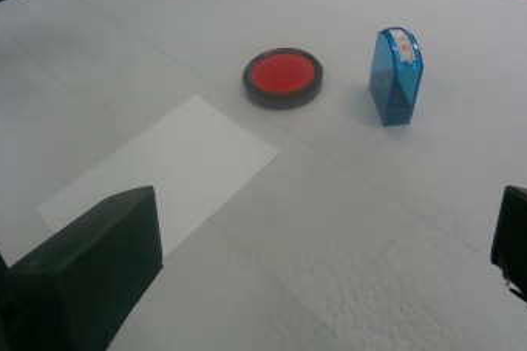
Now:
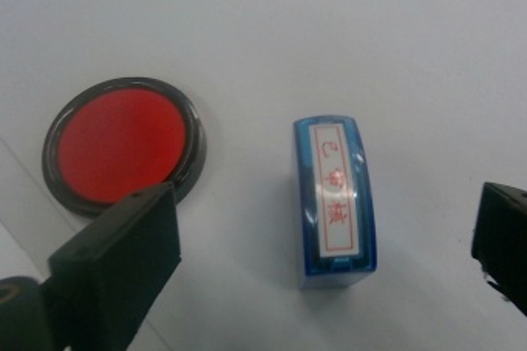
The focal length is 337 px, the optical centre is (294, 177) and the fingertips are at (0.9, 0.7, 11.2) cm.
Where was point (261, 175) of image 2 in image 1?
[353, 87]
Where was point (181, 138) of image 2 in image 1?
[312, 73]
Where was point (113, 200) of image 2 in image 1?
[277, 92]
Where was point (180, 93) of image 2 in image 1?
[311, 56]
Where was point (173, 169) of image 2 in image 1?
[308, 84]
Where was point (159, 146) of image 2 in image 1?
[300, 75]
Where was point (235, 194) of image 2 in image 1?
[341, 95]
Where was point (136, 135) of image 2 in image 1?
[291, 71]
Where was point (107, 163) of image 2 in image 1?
[276, 79]
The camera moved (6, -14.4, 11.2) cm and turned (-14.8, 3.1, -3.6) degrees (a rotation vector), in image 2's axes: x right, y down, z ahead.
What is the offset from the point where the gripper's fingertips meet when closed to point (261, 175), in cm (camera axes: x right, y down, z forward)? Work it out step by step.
In image 1: (353, 87)
Lens distortion: small
With the camera's turn undone = (353, 87) rotated by (14.8, -3.1, 3.6) degrees = (349, -10)
Disparity in y = -10 - 175 = -185 px
Pixels from centre = -10 - 177 = -187 px
Depth = (focal length * move down - pixels from centre * move ahead) / disparity = (337 * (-14.4) - (-187) * 11.2) / (-185) = (-4852.8 - (-2094.4)) / (-185) = -2758.4 / (-185) = 14.9 cm
Right of the camera = (x - centre x) * depth / focal length = (261 - 294) * 14.9 / 337 = -1.5 cm
Down from the camera = (y - centre y) * depth / focal length = (175 - 177) * 14.9 / 337 = -0.1 cm
Offset = (right, down, depth) - fingertips = (-1.5, -0.1, 14.9) - (0.9, 0.7, 11.2) = (-2.4, -0.8, 3.7) cm
Between the fingers? no
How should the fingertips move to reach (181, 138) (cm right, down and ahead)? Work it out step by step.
In image 1: (312, 73)
Lens distortion: small
With the camera's turn undone = (312, 73) rotated by (14.8, -3.1, 3.6) degrees = (305, -32)
Disparity in y = -32 - 138 = -170 px
Pixels from centre = -32 - 177 = -209 px
Depth = (focal length * move down - pixels from centre * move ahead) / disparity = (337 * (-14.4) - (-209) * 11.2) / (-170) = (-4852.8 - (-2340.8)) / (-170) = -2512 / (-170) = 14.8 cm
Right of the camera = (x - centre x) * depth / focal length = (181 - 294) * 14.8 / 337 = -5.0 cm
Down from the camera = (y - centre y) * depth / focal length = (138 - 177) * 14.8 / 337 = -1.7 cm
Offset = (right, down, depth) - fingertips = (-5.0, -1.7, 14.8) - (0.9, 0.7, 11.2) = (-5.9, -2.4, 3.6) cm
Between the fingers? no
